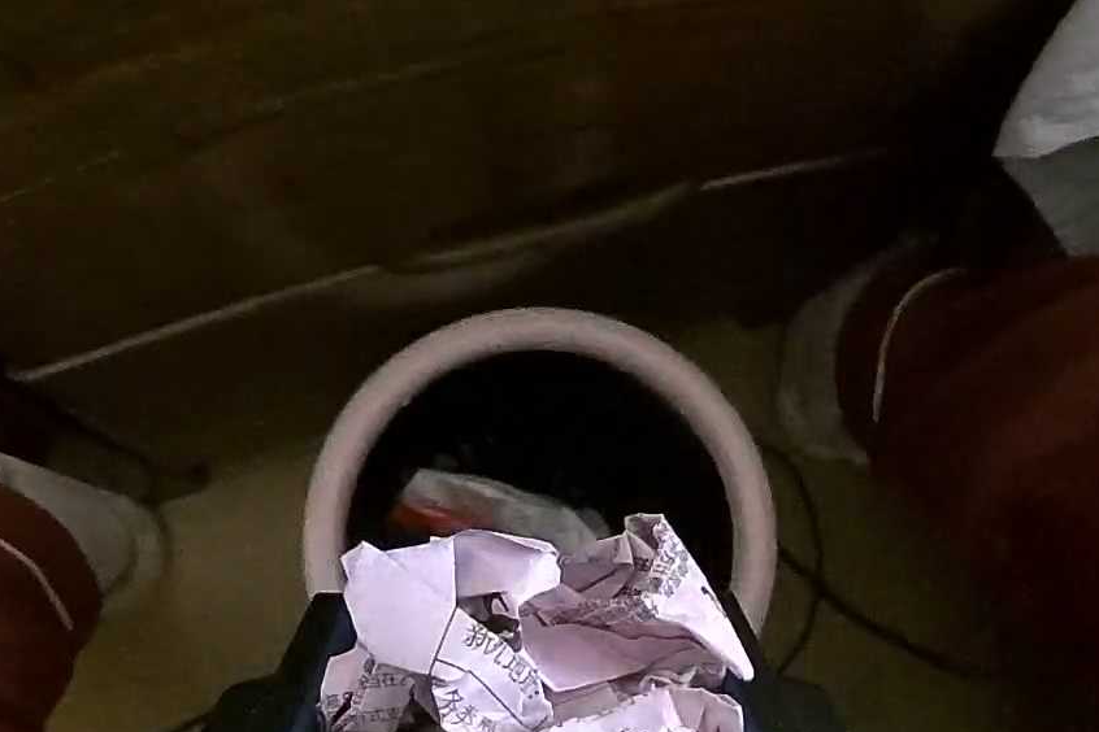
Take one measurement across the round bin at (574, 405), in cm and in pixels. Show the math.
Actual size ~ 17.1 cm
Edge pixels: (325, 442), (765, 475)
Size in the image = sqrt((765 - 325)**2 + (475 - 442)**2) = 441 px
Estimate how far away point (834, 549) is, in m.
0.538
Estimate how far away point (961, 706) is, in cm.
51.8
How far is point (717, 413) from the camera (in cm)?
31.0
